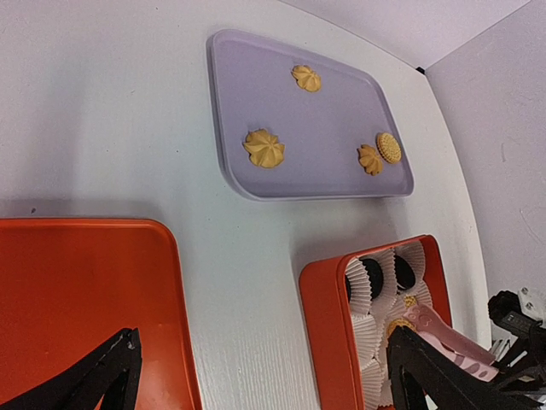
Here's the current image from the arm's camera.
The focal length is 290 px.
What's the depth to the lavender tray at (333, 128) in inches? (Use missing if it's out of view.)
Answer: The depth of the lavender tray at (333, 128) is 14.2 inches.
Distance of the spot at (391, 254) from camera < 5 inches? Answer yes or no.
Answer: No
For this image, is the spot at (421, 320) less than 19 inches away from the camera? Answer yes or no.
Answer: Yes
